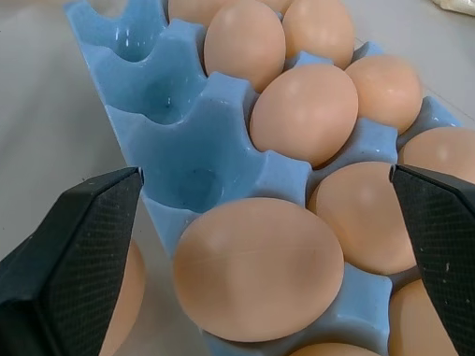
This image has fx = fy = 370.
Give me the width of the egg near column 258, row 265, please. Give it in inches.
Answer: It's about 1.9 inches across.
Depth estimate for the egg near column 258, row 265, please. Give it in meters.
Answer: The depth is 0.096 meters.
